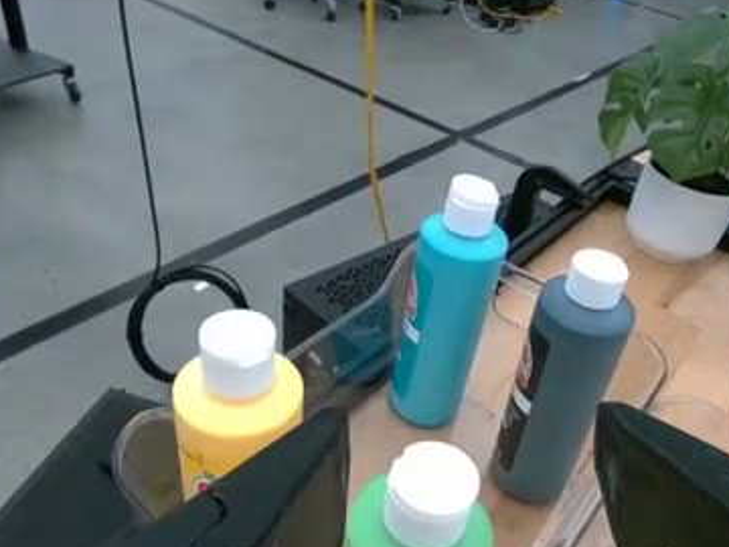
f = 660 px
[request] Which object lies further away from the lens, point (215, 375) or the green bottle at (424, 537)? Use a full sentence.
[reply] Seen from the camera, of point (215, 375) and the green bottle at (424, 537) the further one is point (215, 375).
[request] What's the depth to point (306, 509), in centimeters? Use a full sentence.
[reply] The distance between the lens and point (306, 509) is 7.7 cm.
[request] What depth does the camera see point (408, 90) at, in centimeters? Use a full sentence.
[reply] The depth of point (408, 90) is 335.6 cm.
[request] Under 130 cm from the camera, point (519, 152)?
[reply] no
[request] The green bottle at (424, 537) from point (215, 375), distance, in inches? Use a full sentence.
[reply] The straight-line distance between the green bottle at (424, 537) and point (215, 375) is 3.6 in.
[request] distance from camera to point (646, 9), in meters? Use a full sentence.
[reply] In this image, the depth of point (646, 9) is roughly 5.062 m.
